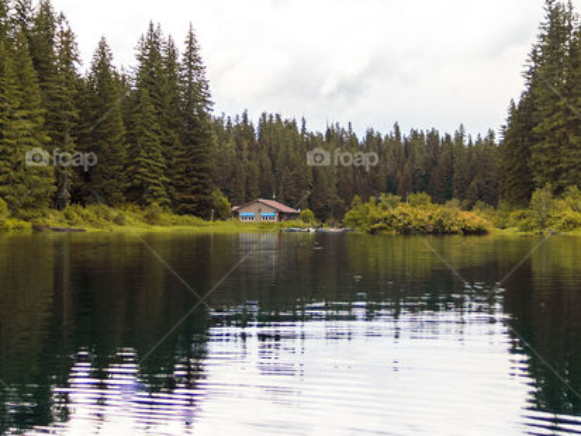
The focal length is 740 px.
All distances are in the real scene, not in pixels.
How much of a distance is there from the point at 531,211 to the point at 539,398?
219ft

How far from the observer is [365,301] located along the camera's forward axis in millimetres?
22729

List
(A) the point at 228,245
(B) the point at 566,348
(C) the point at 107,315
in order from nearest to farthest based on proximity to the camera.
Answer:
(B) the point at 566,348
(C) the point at 107,315
(A) the point at 228,245

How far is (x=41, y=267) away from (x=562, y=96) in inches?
2426

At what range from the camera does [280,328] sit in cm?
1767

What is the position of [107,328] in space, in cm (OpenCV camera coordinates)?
(-414, 250, 1708)

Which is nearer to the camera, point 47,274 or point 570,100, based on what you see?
point 47,274

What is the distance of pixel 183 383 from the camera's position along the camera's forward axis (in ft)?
39.5

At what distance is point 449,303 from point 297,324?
5827mm

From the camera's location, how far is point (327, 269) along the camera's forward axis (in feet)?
116

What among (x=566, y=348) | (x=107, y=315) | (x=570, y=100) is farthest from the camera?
(x=570, y=100)

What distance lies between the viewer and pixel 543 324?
17.6 metres

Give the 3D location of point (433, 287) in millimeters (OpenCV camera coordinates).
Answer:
(5116, 2459, 26228)

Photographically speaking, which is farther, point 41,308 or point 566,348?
point 41,308

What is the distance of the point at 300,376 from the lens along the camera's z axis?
1262cm

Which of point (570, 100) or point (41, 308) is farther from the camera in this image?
point (570, 100)

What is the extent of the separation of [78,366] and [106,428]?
3.93 meters

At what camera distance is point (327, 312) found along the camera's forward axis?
20.3 metres

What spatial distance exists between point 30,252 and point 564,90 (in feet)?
193

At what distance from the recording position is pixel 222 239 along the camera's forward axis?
69.0 meters

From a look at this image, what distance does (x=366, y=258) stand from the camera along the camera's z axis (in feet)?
143

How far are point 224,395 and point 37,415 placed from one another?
2.65 meters

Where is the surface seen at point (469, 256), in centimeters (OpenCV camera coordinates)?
(1042, 223, 4280)
